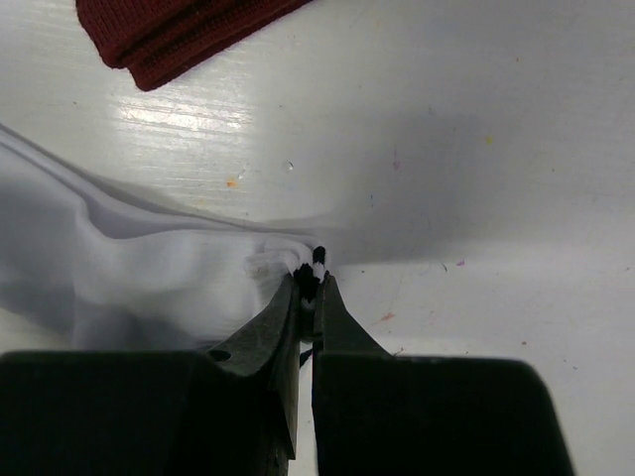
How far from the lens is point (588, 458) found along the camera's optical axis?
10.53 inches

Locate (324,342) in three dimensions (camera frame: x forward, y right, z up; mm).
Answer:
(85, 0, -23)

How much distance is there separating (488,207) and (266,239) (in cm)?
8.5

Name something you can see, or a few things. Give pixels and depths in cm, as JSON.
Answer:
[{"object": "socks", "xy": [150, 273], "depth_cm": 15.5}]

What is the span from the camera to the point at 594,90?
121 mm

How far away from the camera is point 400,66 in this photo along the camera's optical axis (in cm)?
11.6

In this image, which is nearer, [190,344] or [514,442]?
[514,442]

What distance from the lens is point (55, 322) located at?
0.175 m

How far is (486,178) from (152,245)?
4.95 inches

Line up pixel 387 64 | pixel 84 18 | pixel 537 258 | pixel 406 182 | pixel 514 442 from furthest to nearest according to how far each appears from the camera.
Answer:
pixel 537 258, pixel 406 182, pixel 387 64, pixel 84 18, pixel 514 442

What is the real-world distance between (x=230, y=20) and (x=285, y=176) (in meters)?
0.053

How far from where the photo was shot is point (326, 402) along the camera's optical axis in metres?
0.032

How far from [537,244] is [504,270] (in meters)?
0.017

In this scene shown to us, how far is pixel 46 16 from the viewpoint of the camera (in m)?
0.106

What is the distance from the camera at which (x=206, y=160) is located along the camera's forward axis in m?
0.132

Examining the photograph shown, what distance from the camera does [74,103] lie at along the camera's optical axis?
11.9 cm

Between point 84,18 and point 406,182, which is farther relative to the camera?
point 406,182

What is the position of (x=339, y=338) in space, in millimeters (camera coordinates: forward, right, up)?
(87, 3, -23)
